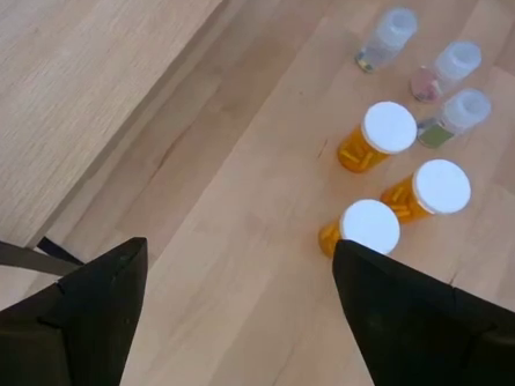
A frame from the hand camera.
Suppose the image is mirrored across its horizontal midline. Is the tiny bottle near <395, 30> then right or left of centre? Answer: right
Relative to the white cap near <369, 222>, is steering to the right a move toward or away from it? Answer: toward
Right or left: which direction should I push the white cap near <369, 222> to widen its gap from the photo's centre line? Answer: right
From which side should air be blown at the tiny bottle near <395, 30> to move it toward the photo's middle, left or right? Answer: right
